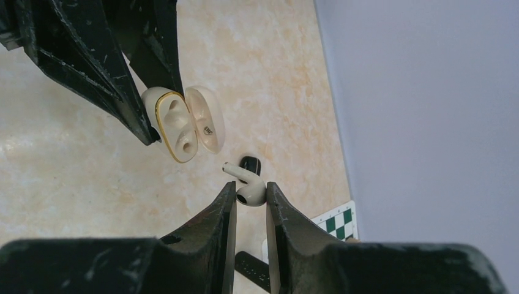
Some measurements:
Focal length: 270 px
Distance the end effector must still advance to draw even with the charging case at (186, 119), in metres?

0.048m.

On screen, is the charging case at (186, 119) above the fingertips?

Yes.

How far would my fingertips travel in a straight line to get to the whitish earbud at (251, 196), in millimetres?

10mm.

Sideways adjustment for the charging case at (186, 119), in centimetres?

Left 4.5cm.

